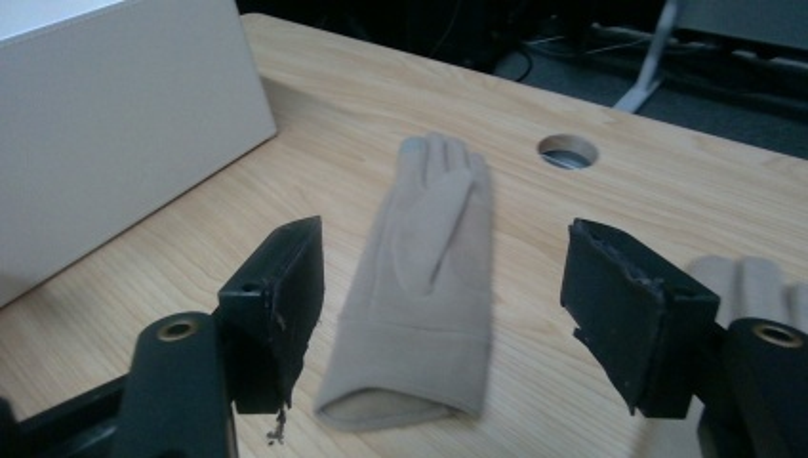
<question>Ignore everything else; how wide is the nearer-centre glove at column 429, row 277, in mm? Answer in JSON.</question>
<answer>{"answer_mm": 93}</answer>
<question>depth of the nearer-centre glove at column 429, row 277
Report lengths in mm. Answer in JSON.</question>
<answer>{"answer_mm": 270}</answer>
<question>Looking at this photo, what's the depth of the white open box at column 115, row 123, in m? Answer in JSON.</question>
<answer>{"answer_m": 0.283}</answer>
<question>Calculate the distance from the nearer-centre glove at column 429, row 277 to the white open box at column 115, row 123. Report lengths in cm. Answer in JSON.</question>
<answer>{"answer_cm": 23.9}</answer>
